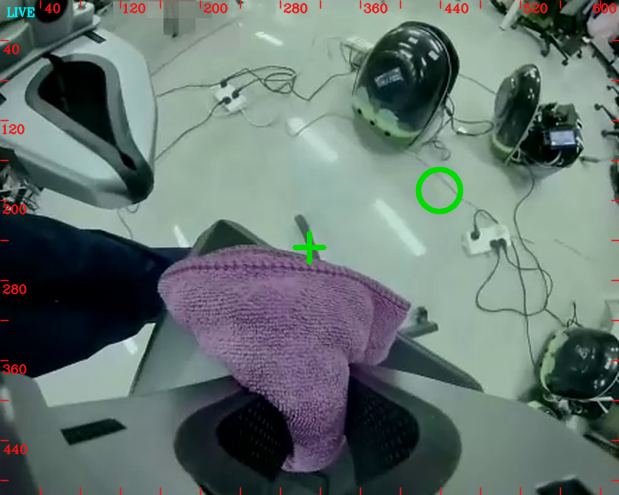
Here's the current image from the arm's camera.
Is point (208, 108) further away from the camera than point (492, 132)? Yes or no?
Yes.

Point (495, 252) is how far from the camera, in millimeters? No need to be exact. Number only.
687

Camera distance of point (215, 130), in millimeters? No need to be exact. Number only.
875

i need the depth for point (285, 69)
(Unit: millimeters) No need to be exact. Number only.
897

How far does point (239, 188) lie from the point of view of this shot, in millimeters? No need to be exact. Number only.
825

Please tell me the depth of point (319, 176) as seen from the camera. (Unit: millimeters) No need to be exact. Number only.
799

